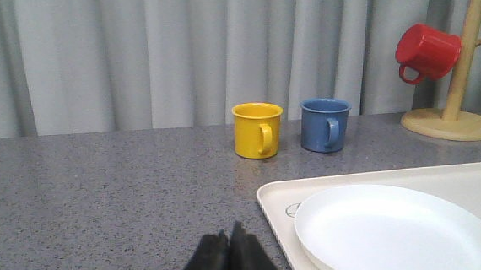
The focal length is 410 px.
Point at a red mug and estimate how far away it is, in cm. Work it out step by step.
Location: (428, 50)
Endpoints: (396, 47), (452, 66)
Span in the image = sqrt((452 - 396)^2 + (66 - 47)^2) = 59 px
Actual span ≈ 9.6 cm
Depth = focal length * actual span / span in the image = 410 * 9.6 / 59 = 66.7 cm
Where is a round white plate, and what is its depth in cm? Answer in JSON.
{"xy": [396, 244], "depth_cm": 41.8}
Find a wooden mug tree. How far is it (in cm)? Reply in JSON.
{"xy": [451, 123], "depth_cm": 73.3}
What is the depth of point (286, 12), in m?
0.743
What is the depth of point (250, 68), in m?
0.764
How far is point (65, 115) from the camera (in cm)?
73.5
